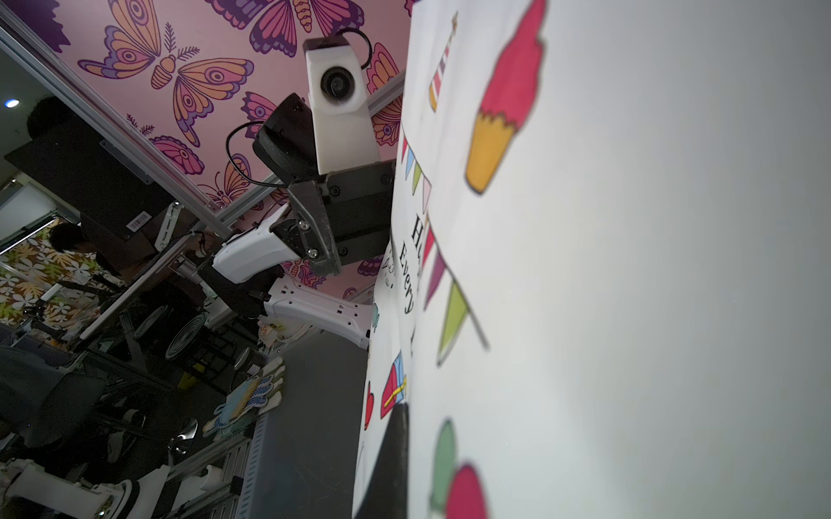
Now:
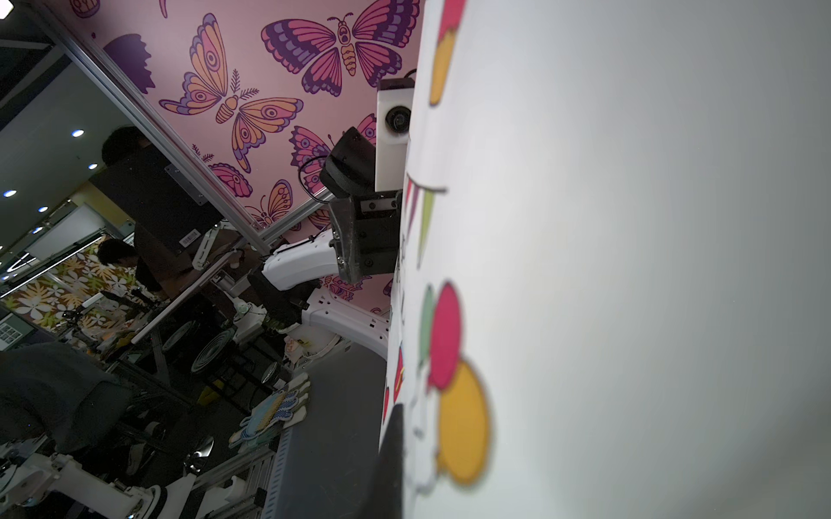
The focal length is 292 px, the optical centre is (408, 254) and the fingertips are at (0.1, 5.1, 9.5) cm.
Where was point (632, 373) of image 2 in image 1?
out of view
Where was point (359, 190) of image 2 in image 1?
[302, 169]
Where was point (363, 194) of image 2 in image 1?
[315, 175]
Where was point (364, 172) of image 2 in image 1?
[307, 148]
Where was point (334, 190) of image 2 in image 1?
[274, 168]
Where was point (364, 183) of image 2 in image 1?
[307, 161]
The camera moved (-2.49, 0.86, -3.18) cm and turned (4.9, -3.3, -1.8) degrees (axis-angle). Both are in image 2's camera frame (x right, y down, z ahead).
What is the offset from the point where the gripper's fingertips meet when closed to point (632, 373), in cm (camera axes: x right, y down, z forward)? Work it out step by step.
Match in image 1: out of view, so can't triangulate
Depth by eye ≈ 4.5 cm
Right of the camera = (x − centre x) × depth ÷ focal length = (632 − 408) × 4.5 ÷ 292 = 3.5 cm
Down from the camera = (y − centre y) × depth ÷ focal length = (373 − 254) × 4.5 ÷ 292 = 1.8 cm
From the fingertips = (right, down, depth) − fingertips = (3.5, 1.8, 4.5) − (0.1, 5.1, 9.5) = (3.4, -3.3, -5.0) cm
Would closing now pinch that exact spot? no
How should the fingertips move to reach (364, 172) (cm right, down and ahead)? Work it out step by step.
Match in image 1: (307, 148)
Lens distortion: small
Without the rotation = (307, 148) rotated by (-4.9, 3.3, 1.8) degrees = (331, 174)
Parallax in x = 331 − 364 = -33 px
Pixels from centre = 331 − 408 = -77 px
Depth = (focal length × move right − pixels from centre × move ahead) ÷ parallax = (292 × (-2.49) − (-77) × (-3.18)) ÷ (-33) = (-727.08 − 244.86) ÷ (-33) = -971.94 ÷ (-33) = 29.5 cm
Right of the camera ≈ -4.5 cm
Down from the camera ≈ -7.7 cm
From the fingertips = (right, down, depth) − fingertips = (-4.5, -7.7, 29.5) − (0.1, 5.1, 9.5) = (-4.6, -12.8, 20.0) cm
Would closing now pinch that exact spot? no
